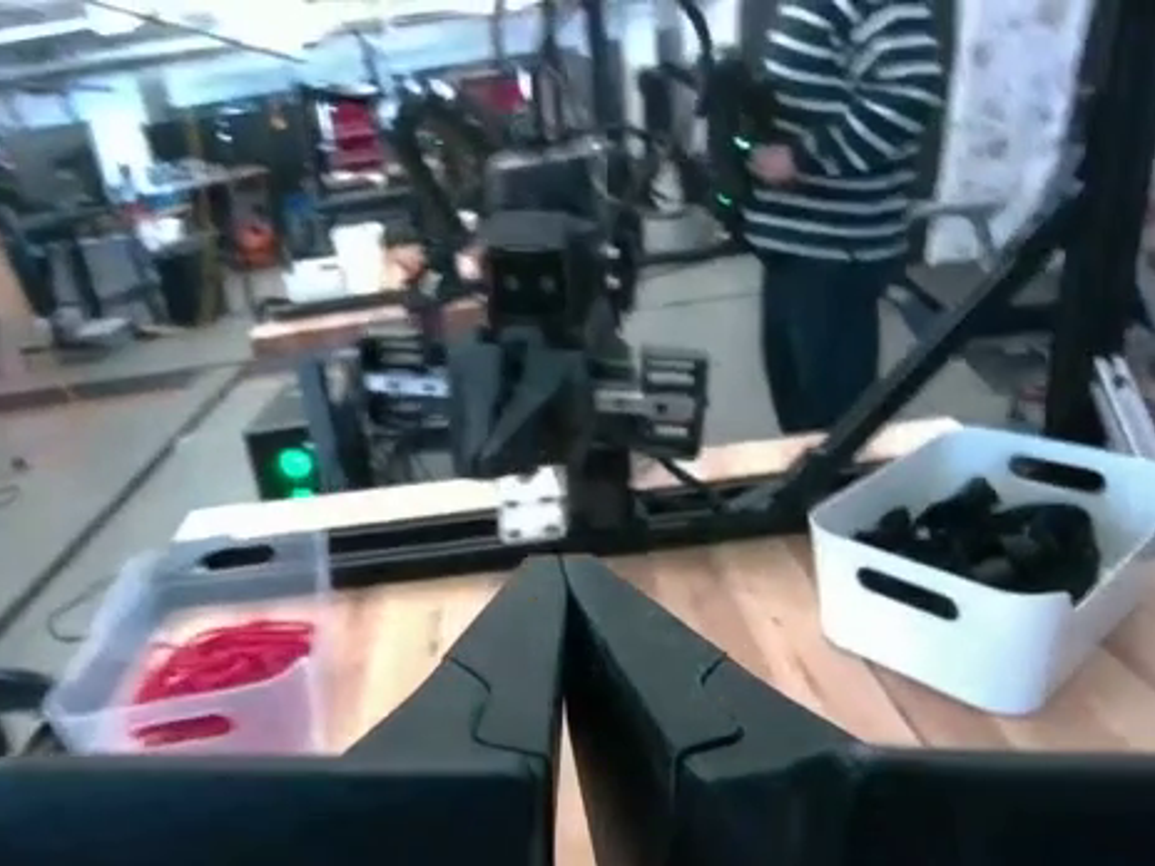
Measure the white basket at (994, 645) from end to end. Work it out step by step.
Physical size ≈ 19.4 cm
Edge pixels: (811, 521), (1137, 603)
Apparent size = √((1137 - 811)² + (603 - 521)²) = 336 px
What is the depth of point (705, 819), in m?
0.06
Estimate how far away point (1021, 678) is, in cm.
41.3
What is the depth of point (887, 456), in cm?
69.8
